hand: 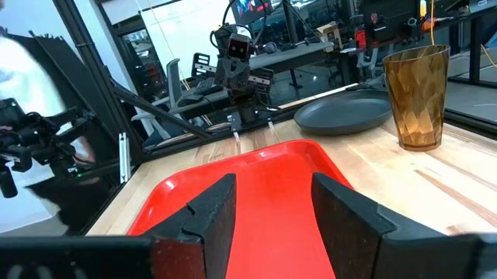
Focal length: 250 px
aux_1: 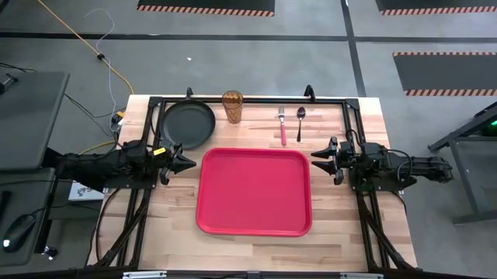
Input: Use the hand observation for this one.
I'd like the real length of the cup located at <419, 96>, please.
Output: 174 millimetres
